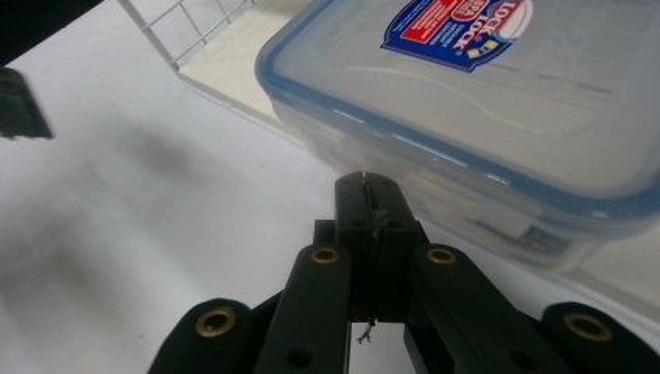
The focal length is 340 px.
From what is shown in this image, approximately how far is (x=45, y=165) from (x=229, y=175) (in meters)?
0.15

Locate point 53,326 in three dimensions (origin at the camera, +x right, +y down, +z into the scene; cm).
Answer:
(-13.1, 6.6, 16.0)

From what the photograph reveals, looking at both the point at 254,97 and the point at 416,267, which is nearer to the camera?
the point at 416,267

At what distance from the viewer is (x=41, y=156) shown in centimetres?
24.1

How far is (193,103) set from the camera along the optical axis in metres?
0.23

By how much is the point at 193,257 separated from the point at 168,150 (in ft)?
0.27

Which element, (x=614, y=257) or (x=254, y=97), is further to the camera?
(x=254, y=97)

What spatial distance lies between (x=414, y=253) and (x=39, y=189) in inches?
10.06

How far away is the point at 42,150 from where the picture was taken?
9.63 inches

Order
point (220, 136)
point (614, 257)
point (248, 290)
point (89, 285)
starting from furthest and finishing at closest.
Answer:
point (220, 136) → point (89, 285) → point (248, 290) → point (614, 257)

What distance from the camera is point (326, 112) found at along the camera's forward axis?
11.9cm

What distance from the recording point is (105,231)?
185mm

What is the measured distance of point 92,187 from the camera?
0.21m

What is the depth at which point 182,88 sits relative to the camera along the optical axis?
0.24 m

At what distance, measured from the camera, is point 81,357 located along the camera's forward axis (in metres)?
0.15

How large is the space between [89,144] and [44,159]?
1.40 inches

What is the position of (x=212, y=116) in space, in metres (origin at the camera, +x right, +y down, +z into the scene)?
(-0.075, -0.045, 0.218)

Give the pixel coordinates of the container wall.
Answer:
(481,117)
